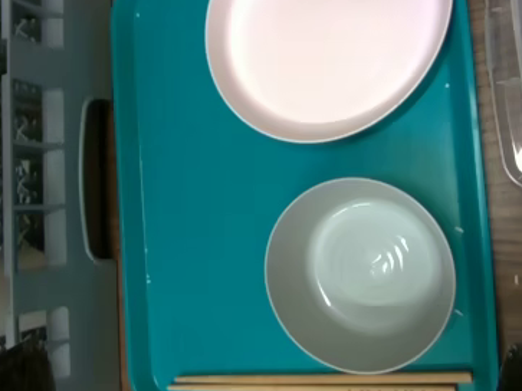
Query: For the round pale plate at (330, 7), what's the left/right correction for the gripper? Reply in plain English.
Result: For the fingers to line up with the round pale plate at (330, 7), the hand should shift 40 millimeters right.
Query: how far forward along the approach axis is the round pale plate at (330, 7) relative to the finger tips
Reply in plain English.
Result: The approach depth from the fingertips to the round pale plate at (330, 7) is about 299 millimeters.
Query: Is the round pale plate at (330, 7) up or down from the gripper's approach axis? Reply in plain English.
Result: In the gripper's own frame, the vertical direction toward the round pale plate at (330, 7) is up.
